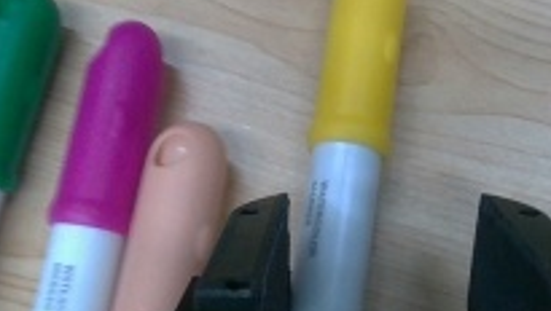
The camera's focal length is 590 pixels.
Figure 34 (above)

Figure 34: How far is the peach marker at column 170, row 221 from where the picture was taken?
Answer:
114 mm.
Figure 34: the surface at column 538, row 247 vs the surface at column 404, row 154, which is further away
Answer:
The surface at column 404, row 154.
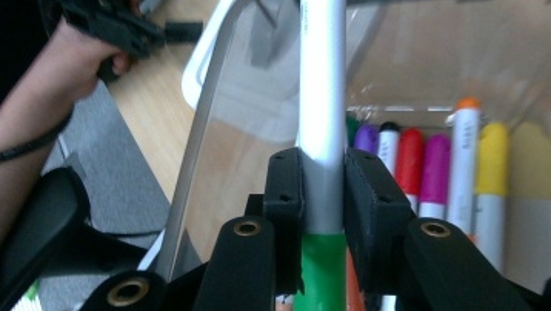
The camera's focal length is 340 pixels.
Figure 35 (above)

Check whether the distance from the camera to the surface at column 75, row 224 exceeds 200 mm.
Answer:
Yes.
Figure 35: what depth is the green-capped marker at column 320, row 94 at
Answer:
106 mm.
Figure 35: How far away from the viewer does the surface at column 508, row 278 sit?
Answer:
196 mm.
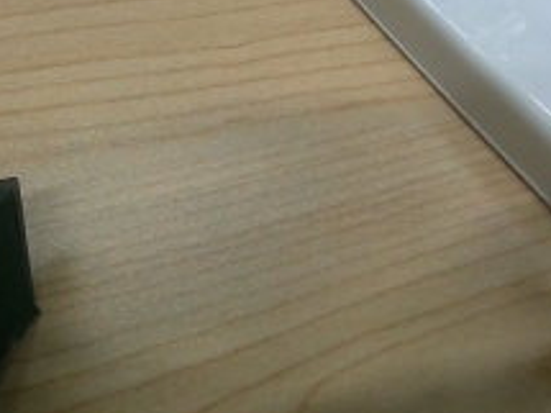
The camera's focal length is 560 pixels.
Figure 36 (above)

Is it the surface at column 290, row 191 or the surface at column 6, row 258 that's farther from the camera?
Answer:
The surface at column 290, row 191.
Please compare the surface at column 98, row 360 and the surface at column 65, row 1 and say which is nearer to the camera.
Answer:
The surface at column 98, row 360.
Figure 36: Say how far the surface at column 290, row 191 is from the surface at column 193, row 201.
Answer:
19 mm.
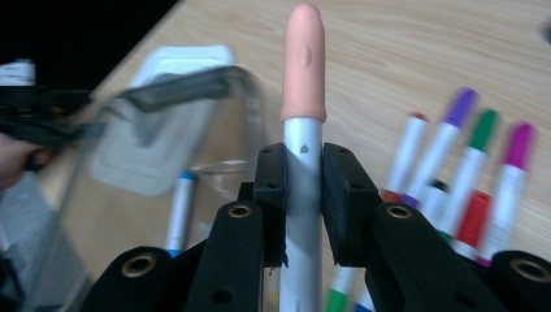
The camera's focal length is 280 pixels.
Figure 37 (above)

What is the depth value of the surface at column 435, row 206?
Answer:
240 mm.
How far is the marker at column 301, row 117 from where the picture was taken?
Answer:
100 mm.
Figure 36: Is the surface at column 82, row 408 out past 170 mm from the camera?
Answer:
No.
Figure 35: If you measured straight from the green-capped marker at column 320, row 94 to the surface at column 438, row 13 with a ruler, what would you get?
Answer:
105 mm.
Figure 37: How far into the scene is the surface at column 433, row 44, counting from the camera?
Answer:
322 mm.
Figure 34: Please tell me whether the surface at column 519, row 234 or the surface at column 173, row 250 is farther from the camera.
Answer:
The surface at column 173, row 250.
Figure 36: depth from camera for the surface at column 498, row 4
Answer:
118 mm.
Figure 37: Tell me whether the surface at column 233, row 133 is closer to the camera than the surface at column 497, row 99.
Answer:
No.
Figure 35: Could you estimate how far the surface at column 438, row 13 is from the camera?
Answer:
166 mm.
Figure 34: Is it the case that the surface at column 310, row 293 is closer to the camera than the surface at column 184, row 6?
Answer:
Yes.
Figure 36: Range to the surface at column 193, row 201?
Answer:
107 mm.
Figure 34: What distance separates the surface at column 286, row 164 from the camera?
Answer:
131 mm.
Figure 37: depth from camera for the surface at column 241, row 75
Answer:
219 mm.
